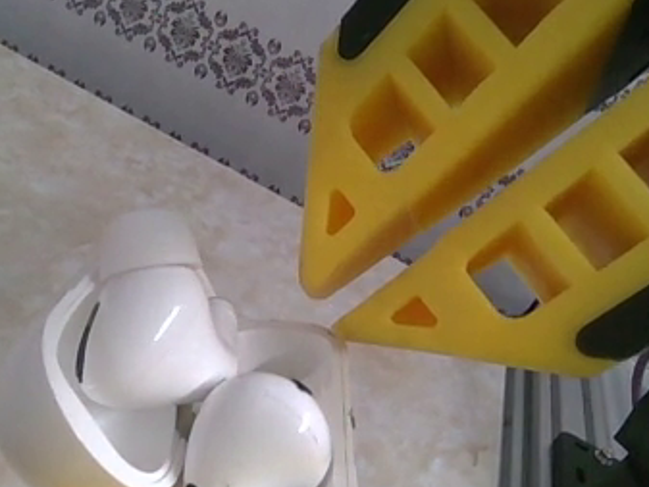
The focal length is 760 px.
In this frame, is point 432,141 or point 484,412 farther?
point 484,412

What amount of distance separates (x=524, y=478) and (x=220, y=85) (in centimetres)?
46.5

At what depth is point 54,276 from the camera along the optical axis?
1.544 feet

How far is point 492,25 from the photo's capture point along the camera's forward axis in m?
0.100

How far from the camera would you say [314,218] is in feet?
0.372

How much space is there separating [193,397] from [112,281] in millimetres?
17

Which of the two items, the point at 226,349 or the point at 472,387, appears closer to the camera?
the point at 226,349

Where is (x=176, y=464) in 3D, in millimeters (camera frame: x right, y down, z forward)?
(-16, 23, 78)

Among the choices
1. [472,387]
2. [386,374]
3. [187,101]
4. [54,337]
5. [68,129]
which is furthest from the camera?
[187,101]

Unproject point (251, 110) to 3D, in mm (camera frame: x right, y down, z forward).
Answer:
(-74, -133, 765)

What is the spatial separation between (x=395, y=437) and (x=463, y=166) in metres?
0.407

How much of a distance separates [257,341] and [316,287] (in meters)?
0.013

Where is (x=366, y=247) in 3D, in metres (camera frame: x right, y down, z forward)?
(0.006, 0.001, 0.113)

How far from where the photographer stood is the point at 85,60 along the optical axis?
786 millimetres

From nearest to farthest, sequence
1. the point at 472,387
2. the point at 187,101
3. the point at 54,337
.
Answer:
the point at 54,337 < the point at 472,387 < the point at 187,101

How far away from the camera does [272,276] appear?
23.13 inches

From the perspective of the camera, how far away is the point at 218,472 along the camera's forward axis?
0.074 meters

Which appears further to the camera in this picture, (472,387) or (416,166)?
(472,387)

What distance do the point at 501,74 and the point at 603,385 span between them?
2.092 feet

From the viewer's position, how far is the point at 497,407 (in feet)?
1.885

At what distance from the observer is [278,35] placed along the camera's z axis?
731 mm

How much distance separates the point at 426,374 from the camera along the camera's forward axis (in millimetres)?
570
